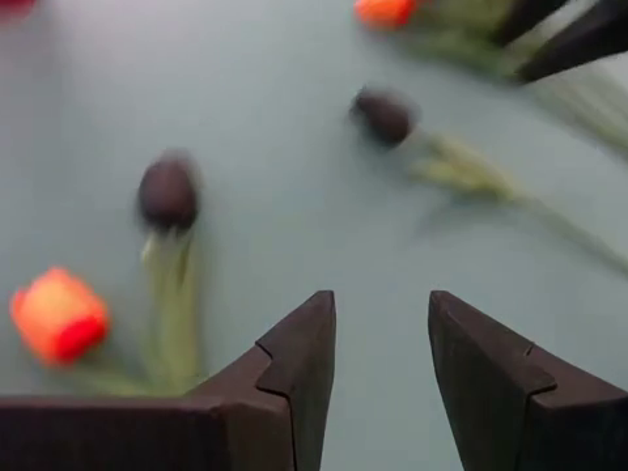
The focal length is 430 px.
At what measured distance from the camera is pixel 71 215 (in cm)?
25.6

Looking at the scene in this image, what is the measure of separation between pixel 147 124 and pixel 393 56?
0.194 metres

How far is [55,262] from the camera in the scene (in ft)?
0.813

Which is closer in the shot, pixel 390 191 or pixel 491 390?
pixel 491 390

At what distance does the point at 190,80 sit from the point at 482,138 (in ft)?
0.742

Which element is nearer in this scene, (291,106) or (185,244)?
(185,244)

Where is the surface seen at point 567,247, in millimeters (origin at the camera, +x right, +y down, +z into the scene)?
(206, 10, 328)

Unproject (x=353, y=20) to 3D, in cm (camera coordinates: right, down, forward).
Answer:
(3.2, -17.3, 33.8)

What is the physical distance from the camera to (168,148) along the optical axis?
280 millimetres

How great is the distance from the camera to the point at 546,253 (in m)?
0.322

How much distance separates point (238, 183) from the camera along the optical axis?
284mm

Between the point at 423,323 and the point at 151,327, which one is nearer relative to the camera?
the point at 151,327

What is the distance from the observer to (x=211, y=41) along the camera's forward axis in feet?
1.002

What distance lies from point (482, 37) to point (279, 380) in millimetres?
373

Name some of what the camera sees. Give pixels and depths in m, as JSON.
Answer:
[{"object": "orange flower", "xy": [58, 314], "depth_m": 0.217}]

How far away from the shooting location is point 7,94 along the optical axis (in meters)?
0.266

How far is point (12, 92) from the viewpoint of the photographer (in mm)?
267

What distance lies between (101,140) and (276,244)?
125 mm
